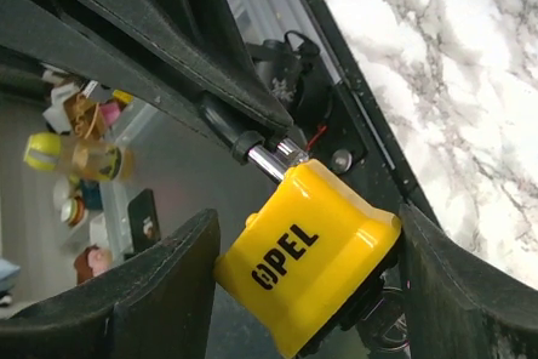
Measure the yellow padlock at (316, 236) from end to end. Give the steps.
Actual size: about 4.3 cm
Opposite edges: (251, 313), (355, 192)
Size in the image = sqrt((355 - 251)^2 + (313 - 192)^2) = 160 px
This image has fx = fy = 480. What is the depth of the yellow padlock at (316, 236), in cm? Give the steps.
Distance = focal length * actual size / size in the image = 480 * 4.3 / 160 = 12.9 cm
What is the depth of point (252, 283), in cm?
12.8
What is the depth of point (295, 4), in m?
0.70
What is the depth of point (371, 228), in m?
0.12
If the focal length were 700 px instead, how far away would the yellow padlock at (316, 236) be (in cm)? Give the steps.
Distance = focal length * actual size / size in the image = 700 * 4.3 / 160 = 18.8 cm
